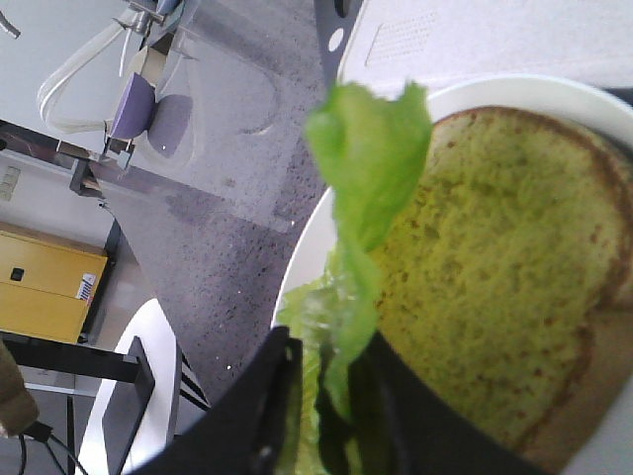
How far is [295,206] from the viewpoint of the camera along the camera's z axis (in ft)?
1.005

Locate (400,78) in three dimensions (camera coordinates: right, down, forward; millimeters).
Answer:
(43, -72, 240)

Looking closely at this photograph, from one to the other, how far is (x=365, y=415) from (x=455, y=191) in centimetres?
8.9

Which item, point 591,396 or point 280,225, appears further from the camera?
point 280,225

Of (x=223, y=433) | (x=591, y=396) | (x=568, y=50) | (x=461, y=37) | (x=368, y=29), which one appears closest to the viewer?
(x=223, y=433)

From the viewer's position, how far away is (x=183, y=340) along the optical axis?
400mm

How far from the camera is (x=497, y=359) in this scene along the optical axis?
12.7 cm

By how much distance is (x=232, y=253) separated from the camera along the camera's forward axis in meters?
0.371

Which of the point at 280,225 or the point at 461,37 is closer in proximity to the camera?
the point at 461,37

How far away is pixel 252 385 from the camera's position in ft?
0.278

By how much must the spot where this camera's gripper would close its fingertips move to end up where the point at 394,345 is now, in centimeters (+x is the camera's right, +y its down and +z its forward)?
(2.4, 0.7, 4.4)

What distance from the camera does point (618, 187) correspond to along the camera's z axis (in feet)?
0.375

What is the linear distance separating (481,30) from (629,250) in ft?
0.414

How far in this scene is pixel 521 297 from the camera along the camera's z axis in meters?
0.127

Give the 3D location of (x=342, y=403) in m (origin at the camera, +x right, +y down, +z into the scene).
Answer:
(0.006, 0.037, 0.102)

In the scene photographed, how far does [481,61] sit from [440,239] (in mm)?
83

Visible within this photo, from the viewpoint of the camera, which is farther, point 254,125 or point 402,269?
point 254,125

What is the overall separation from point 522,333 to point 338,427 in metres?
0.054

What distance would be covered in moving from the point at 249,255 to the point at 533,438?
25.1 centimetres

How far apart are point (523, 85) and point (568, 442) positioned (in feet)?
0.332

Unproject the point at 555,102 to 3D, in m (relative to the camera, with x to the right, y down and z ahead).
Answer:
(0.069, -0.035, 0.141)

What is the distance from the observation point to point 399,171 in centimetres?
11.4

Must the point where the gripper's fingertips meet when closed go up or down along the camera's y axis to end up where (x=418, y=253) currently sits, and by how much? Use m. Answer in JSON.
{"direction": "up", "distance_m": 0.023}

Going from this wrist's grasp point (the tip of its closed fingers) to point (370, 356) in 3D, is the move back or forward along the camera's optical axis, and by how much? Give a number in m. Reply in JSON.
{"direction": "back", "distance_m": 0.023}

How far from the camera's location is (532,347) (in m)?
0.120

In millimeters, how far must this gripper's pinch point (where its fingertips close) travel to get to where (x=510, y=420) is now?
47

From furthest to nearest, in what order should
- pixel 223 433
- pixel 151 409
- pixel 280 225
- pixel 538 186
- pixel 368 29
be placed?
pixel 151 409, pixel 280 225, pixel 368 29, pixel 538 186, pixel 223 433
